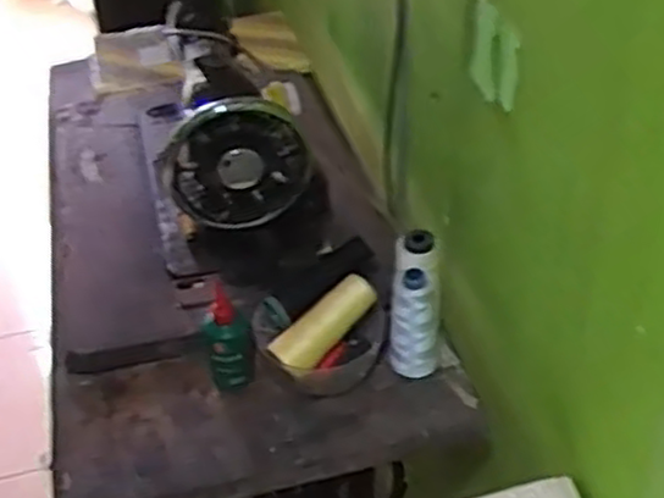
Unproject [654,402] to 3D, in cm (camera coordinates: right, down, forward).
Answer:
(21.7, 10.3, 60.9)

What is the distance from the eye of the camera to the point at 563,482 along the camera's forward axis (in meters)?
0.765

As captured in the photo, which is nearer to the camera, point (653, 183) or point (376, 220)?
point (653, 183)

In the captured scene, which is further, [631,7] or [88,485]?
[88,485]

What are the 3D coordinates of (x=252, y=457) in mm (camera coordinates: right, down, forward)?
(-71, 186, 812)

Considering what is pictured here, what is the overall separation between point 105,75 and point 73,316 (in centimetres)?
52.7

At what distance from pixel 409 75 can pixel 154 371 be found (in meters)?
0.404

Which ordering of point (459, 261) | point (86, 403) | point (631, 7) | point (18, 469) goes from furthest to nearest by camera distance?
point (18, 469), point (459, 261), point (86, 403), point (631, 7)

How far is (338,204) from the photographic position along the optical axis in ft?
3.538

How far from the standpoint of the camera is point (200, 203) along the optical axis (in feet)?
2.928

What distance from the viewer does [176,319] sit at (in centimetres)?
92.4

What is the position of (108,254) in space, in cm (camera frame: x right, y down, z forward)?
(-26.0, 0.6, 105.6)

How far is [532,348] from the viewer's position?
32.75 inches

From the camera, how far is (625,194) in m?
0.631

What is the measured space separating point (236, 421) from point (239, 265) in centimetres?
21.3

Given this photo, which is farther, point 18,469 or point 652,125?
point 18,469

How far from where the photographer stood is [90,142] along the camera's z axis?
1253 mm

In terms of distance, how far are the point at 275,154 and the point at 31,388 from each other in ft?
4.009

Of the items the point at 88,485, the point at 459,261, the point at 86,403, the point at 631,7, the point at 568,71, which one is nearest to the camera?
the point at 631,7

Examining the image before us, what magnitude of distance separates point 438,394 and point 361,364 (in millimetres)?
86

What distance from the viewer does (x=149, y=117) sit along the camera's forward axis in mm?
1232

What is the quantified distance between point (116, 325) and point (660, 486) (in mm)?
543

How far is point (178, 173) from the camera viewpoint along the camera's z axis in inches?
34.47
